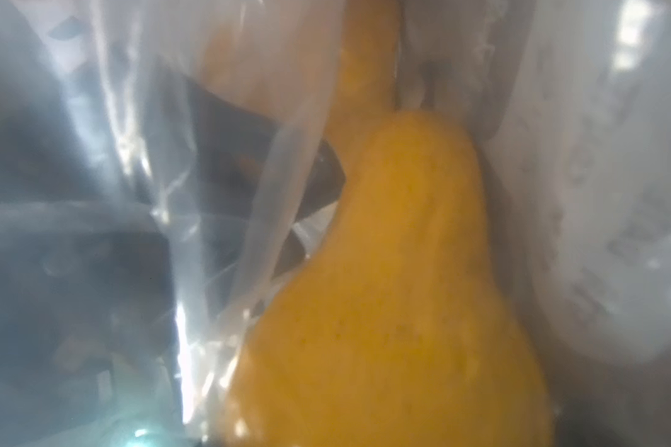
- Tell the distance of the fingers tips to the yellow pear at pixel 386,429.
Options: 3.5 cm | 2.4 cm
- 3.5 cm
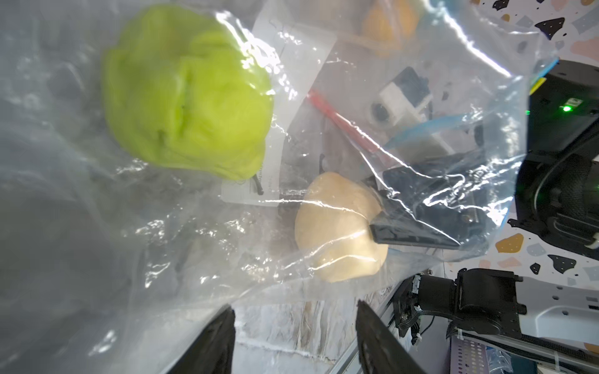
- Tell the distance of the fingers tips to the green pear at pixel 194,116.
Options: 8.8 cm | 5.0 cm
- 8.8 cm
